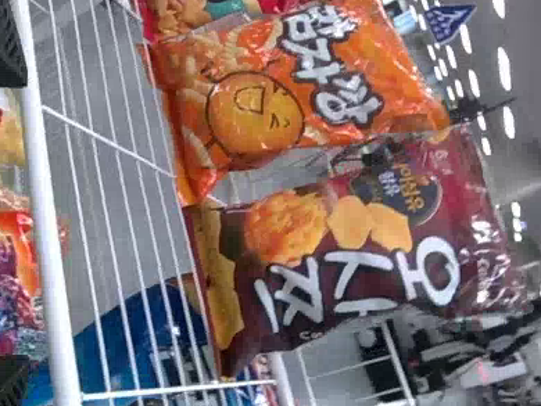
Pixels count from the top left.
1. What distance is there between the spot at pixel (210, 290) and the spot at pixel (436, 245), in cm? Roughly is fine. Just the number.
17
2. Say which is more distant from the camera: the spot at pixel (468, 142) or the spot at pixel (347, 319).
spot at pixel (468, 142)
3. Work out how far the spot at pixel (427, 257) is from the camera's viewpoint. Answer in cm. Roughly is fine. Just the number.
40
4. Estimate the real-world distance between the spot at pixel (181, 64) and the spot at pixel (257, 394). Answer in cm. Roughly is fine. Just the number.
28
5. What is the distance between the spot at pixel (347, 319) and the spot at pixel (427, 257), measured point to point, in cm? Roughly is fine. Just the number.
7
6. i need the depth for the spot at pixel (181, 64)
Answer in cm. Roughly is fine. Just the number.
46
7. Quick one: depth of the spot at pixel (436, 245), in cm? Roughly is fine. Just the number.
40
